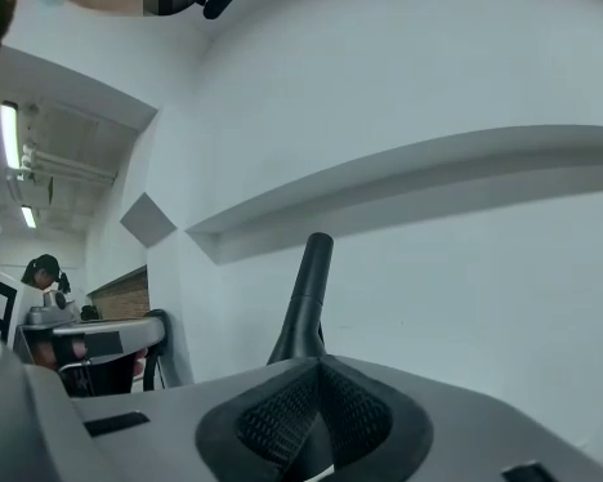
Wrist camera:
farther object (the surface at (160, 138) | the surface at (240, 204)): the surface at (160, 138)
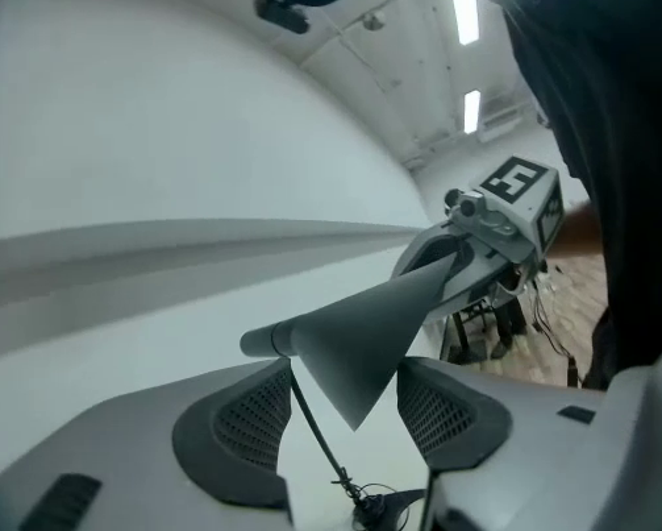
farther object (the surface at (309, 117) | the surface at (528, 261)): the surface at (309, 117)
